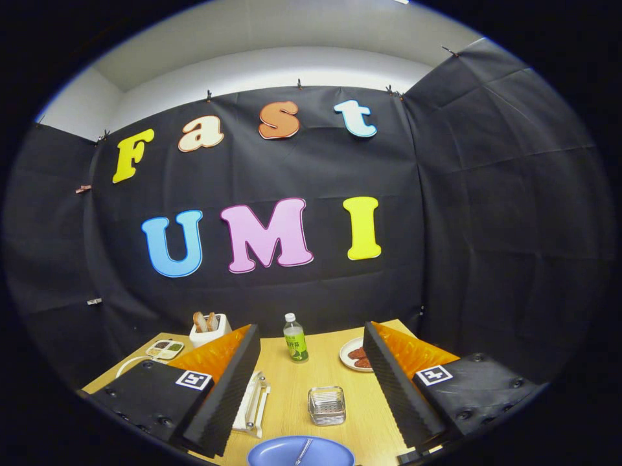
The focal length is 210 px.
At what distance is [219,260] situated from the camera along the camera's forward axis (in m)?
0.81

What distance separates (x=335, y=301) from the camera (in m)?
0.86

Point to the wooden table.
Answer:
(346, 375)

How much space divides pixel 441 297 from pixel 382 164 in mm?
801

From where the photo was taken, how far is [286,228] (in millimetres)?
855

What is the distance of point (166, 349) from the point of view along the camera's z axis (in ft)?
1.92

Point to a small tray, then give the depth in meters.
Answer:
(164, 350), 0.577 meters

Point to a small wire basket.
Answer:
[326,405]

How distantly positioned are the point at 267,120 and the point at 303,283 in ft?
2.89

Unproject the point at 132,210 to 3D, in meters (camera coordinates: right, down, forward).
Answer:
(-0.880, -0.143, 0.763)

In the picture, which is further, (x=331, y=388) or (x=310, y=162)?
(x=310, y=162)

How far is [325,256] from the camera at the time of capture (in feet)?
2.86

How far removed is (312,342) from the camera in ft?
2.28

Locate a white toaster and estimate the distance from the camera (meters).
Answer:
(210,329), 0.561 meters

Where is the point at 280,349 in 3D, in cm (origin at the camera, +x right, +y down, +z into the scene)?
(-11.4, 48.6, 66.1)

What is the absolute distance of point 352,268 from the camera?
88.5 cm

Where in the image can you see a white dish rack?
(253,404)

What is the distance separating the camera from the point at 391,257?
91.5 centimetres

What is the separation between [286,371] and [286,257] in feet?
1.64

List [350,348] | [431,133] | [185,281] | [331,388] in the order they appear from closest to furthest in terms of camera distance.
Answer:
[331,388], [350,348], [185,281], [431,133]

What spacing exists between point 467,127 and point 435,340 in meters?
1.22

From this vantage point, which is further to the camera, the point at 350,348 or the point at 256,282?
the point at 256,282

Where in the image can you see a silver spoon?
(303, 450)
